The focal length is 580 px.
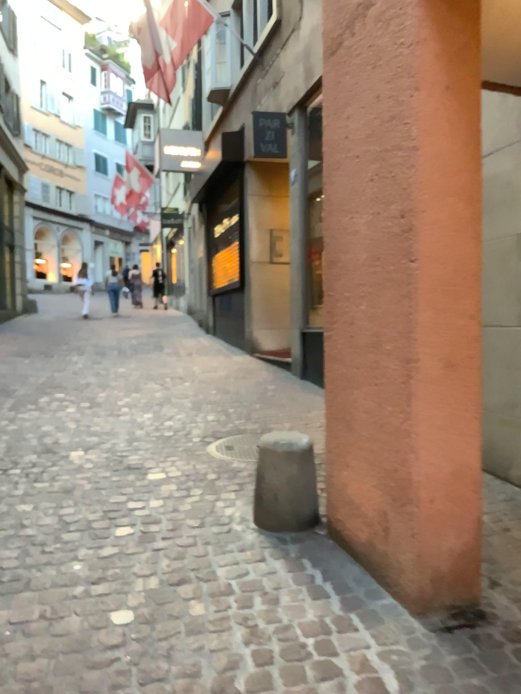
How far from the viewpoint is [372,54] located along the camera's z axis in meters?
2.26

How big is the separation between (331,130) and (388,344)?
1.00 metres

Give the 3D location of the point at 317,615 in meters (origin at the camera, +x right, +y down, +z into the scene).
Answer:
(0.21, 0.98, 2.06)

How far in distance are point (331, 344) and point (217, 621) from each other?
1.16m

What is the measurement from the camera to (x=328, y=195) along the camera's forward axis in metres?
2.58

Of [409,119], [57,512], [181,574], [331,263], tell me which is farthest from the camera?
[57,512]

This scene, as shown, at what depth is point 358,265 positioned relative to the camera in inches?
94.0

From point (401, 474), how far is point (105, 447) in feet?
8.54

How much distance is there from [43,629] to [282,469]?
1.19m

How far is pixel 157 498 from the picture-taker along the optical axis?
3172 mm

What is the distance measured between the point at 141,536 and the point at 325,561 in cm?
87

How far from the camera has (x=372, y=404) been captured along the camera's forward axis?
92.0 inches

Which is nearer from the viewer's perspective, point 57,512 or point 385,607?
point 385,607

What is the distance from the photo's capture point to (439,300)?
6.75ft

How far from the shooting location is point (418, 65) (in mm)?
1986

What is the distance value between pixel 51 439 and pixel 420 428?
3.13 m

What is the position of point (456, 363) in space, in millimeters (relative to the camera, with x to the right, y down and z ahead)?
(680, 83, 2021)

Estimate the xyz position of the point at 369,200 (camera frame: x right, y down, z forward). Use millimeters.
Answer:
(435, -552, 2318)

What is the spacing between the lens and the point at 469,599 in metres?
2.11

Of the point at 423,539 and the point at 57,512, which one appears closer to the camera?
the point at 423,539

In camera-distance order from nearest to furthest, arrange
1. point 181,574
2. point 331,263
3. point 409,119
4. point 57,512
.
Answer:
point 409,119 → point 181,574 → point 331,263 → point 57,512

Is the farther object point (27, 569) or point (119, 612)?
point (27, 569)

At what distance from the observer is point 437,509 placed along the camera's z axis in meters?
2.11
